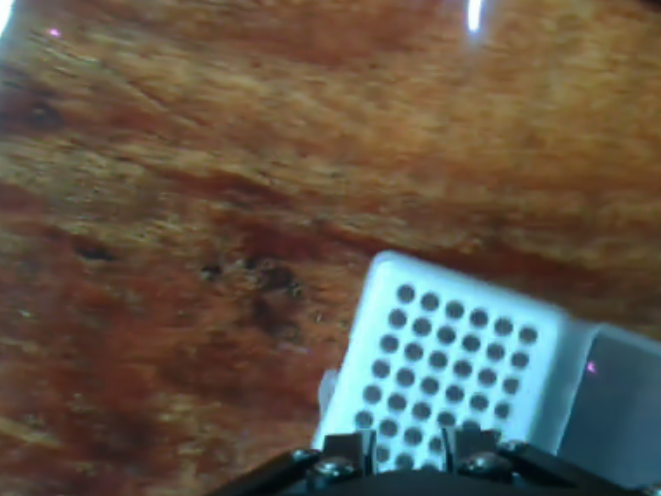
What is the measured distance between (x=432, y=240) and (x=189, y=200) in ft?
0.383

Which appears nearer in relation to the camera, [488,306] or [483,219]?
[488,306]

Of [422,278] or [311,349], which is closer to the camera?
[422,278]

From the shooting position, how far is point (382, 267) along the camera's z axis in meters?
0.316

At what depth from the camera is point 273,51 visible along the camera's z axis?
37.8 cm

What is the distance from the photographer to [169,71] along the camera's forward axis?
1.259 feet

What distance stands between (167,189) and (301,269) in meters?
0.074

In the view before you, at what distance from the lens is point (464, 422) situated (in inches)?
12.13

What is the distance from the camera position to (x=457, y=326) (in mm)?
310

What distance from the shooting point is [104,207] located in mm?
386

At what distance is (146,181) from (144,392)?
0.099 meters

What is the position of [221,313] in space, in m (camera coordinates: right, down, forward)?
(-0.051, 0.031, 0.379)

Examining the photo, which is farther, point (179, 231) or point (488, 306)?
point (179, 231)

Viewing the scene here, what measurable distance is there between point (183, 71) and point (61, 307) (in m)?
0.125

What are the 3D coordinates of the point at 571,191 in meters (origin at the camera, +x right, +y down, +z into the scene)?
(0.114, -0.027, 0.360)

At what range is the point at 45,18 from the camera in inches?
15.37

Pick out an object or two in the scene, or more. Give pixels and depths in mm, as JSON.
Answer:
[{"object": "holder", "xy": [445, 356], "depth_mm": 310}]

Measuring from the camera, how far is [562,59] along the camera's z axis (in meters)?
0.362
